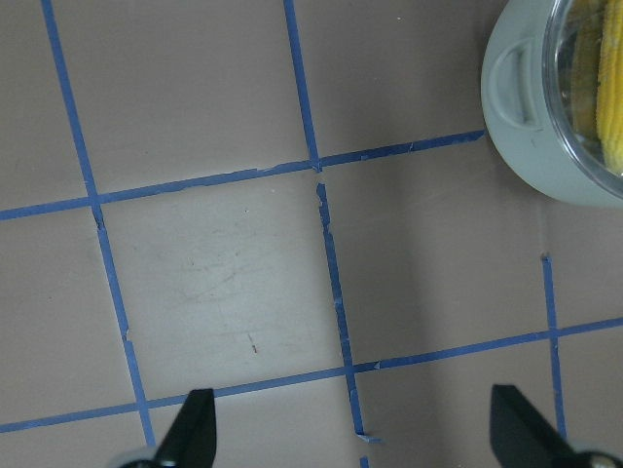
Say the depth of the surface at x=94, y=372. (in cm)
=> ~51.0 cm
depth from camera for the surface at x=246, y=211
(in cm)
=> ~48.7 cm
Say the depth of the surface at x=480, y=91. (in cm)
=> ~47.8 cm
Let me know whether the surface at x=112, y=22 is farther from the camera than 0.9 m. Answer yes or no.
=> no
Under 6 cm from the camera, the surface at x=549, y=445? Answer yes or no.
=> no
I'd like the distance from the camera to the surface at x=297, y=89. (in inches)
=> ~18.5 in
